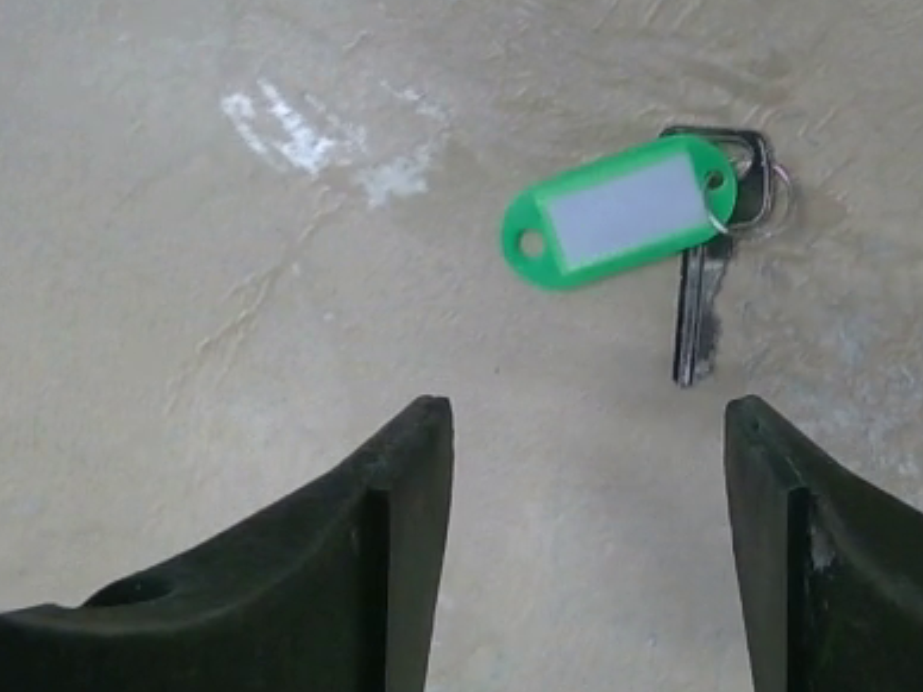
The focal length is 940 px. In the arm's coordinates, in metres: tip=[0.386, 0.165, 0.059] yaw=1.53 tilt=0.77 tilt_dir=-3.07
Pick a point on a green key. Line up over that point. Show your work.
Green key: at (617, 208)
Going straight down, the gripper lands at: (614, 363)
Offset right in the picture ≈ 0.001 m
Offset up in the picture ≈ 0.032 m
Picture right, in the arm's axes = (cos(yaw), sin(yaw)) = (cos(1.53), sin(1.53)) = (0.041, 0.999)
Picture up, in the arm's axes = (-sin(yaw), cos(yaw)) = (-0.999, 0.041)
Move = offset right × picture right + offset up × picture up = 0.001 × (0.041, 0.999) + 0.032 × (-0.999, 0.041) = (-0.032, 0.002) m
Target = tip + move = (0.386, 0.165) + (-0.032, 0.002) = (0.354, 0.167) m
Length of the move = √((-0.032)² + 0.002²) = 0.032 m
Lined up already (within 0.02 m)? 0.032 ≥ 0.02, so no
